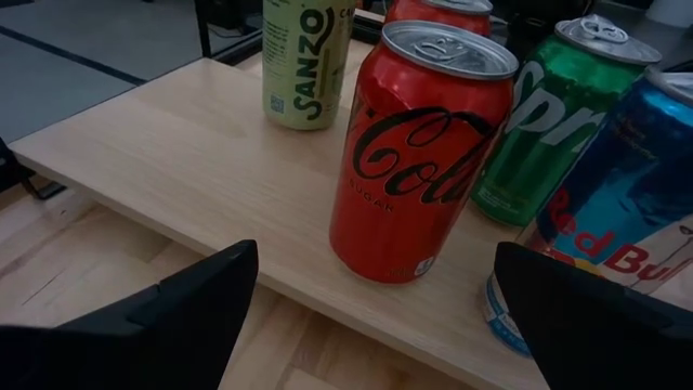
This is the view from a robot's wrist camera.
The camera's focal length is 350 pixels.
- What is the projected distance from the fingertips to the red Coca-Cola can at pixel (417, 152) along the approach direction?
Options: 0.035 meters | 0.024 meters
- 0.035 meters
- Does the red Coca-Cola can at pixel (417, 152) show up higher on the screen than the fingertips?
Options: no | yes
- yes
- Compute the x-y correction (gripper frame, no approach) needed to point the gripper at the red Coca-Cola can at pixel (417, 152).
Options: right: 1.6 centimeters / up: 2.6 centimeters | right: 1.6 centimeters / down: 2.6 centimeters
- right: 1.6 centimeters / up: 2.6 centimeters
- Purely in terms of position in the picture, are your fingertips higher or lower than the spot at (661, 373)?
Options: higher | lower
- higher
